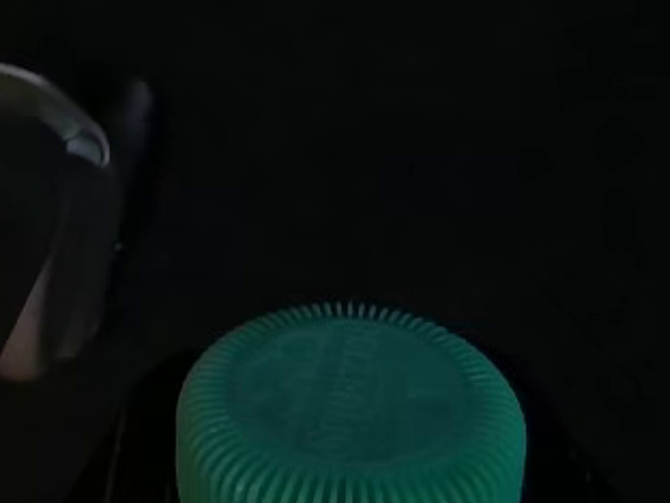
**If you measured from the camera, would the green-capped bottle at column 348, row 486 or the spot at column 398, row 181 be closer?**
The green-capped bottle at column 348, row 486.

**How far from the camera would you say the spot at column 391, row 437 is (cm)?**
That's 6.7 cm.

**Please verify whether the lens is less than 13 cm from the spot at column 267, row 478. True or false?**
True.

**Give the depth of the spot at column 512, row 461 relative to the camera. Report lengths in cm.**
Looks like 6.8 cm.

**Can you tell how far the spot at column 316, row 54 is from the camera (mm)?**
Approximately 556 mm.

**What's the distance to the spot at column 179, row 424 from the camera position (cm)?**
That's 6.9 cm.

